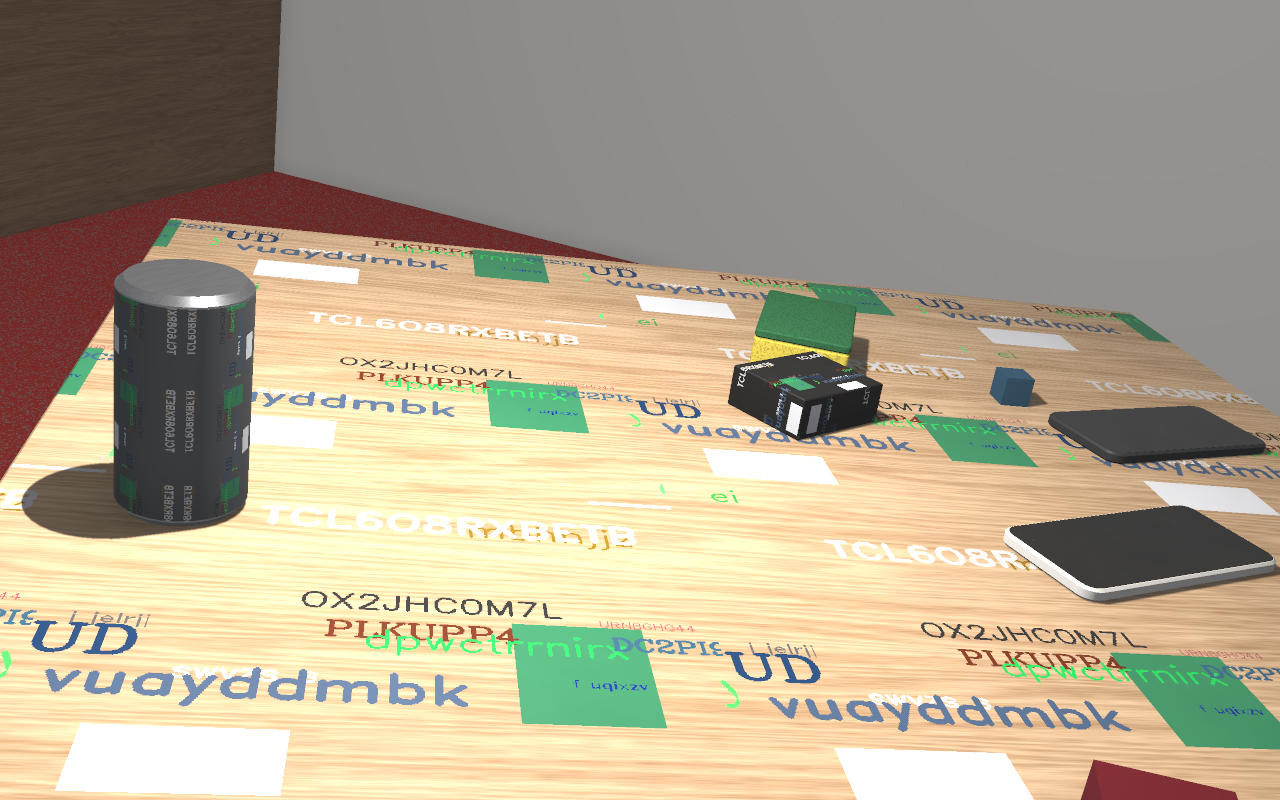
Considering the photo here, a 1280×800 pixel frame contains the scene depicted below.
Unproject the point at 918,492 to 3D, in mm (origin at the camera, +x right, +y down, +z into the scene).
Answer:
(175, 58, 857)

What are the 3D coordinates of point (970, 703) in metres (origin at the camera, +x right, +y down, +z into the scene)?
(0.155, 0.142, 0.639)

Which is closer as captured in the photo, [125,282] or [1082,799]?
[1082,799]

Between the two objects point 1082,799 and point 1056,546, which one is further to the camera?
point 1056,546

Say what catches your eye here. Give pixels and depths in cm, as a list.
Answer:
- phone (1155, 434): 99.5 cm

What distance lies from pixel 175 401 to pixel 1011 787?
0.422 metres

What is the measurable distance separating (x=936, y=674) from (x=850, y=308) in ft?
1.555

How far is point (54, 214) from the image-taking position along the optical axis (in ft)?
12.436

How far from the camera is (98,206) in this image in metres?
3.943

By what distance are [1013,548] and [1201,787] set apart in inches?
9.79

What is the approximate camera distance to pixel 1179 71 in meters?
3.550

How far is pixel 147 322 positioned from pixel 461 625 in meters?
0.205

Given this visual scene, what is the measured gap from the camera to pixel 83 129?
3807 millimetres

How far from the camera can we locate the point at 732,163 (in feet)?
13.364

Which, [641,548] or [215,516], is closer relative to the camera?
[215,516]

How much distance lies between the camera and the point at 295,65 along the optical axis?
4.534m

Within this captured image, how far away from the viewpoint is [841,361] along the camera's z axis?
998 millimetres

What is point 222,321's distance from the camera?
2.132 feet
